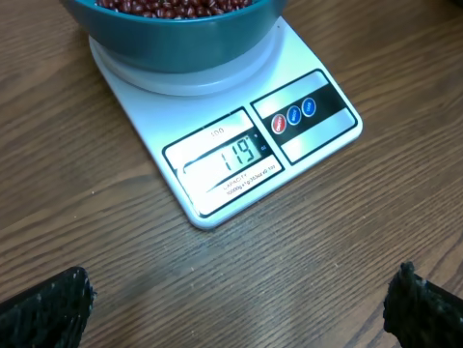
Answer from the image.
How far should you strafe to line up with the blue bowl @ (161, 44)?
left: 4 centimeters
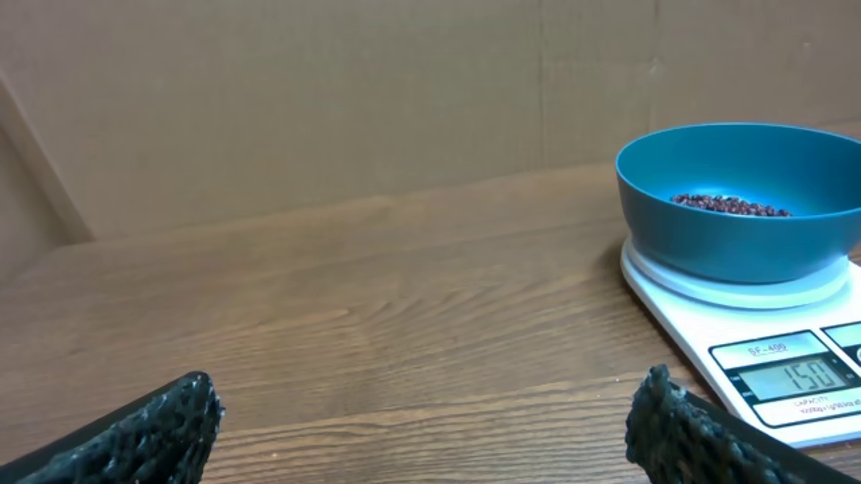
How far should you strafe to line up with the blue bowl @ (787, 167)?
right: 29 centimeters
